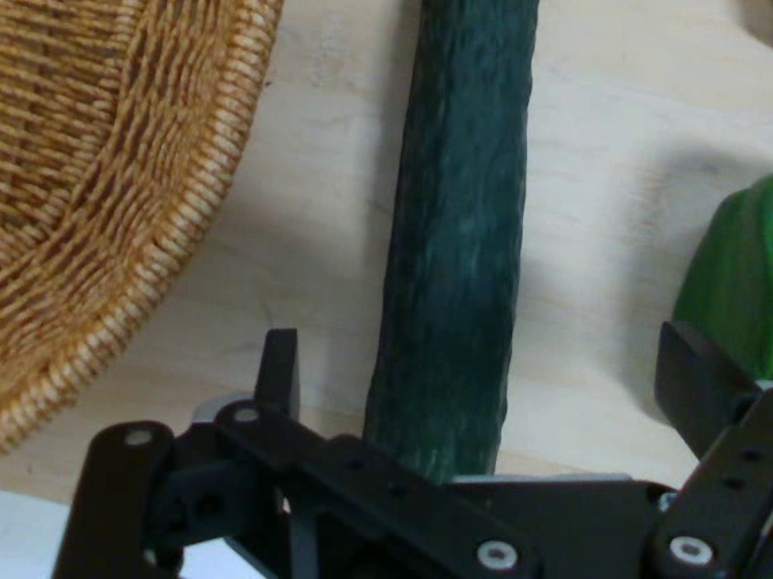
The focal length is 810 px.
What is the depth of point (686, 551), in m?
0.094
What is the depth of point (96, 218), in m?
0.237
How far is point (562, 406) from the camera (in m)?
0.255
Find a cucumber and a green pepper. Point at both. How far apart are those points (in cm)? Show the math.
Cucumber: pixel (456, 243), depth ~ 22.0 cm
Green pepper: pixel (733, 285), depth ~ 22.2 cm
Difference across the image ~ 7.6 cm
Depth difference = 22.2 - 22.0 = 0.2 cm
Distance = sqrt(difference across the image**2 + depth difference**2) = sqrt(7.6**2 + 0.2**2) = 7.6 cm
